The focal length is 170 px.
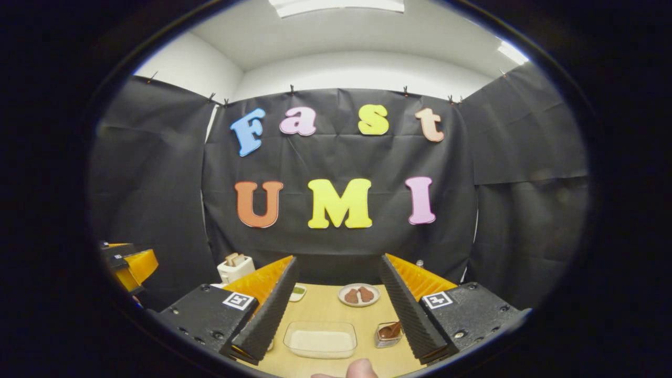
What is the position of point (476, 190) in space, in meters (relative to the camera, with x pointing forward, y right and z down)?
(0.867, 0.956, -0.016)

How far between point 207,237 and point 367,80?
192.9cm

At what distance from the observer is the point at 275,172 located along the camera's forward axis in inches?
37.04

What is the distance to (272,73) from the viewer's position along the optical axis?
1.318 m

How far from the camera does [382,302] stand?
1.977 ft

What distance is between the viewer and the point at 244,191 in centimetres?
90.4

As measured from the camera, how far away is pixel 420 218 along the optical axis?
34.93 inches

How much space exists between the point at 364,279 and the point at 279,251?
1.746ft

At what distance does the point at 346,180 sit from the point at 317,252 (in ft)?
1.612

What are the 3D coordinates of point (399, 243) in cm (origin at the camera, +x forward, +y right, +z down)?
(87.9, 35.6, 33.4)

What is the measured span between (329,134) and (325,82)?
80.1cm

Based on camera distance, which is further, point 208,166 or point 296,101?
point 296,101

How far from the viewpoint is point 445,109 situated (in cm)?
97.7

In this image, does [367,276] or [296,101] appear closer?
[367,276]

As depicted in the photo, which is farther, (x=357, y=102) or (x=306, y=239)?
(x=357, y=102)

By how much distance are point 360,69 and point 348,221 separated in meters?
1.658

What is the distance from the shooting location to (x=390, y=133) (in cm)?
97.3

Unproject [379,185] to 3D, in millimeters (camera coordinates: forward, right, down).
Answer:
(939, 237, -44)

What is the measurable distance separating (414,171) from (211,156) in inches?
50.32

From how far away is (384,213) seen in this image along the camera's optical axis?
0.909m

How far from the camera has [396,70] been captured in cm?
124.1
